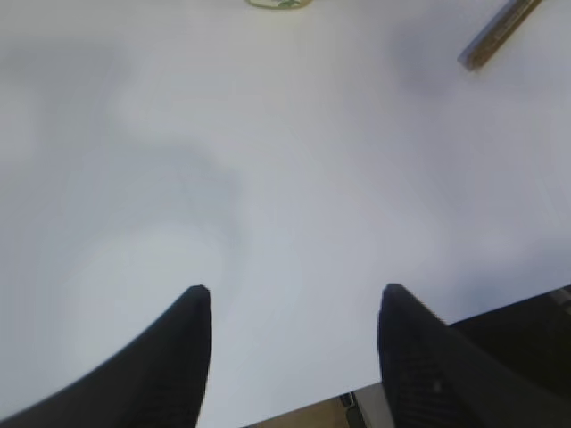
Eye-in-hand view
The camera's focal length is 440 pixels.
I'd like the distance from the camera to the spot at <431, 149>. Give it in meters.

0.338 m

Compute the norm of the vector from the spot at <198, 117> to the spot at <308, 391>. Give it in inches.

9.0 in

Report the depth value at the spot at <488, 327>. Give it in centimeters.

33.8 cm

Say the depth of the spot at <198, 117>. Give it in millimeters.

340 mm

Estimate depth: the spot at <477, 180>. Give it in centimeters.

33.8 cm

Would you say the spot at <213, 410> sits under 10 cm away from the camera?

no

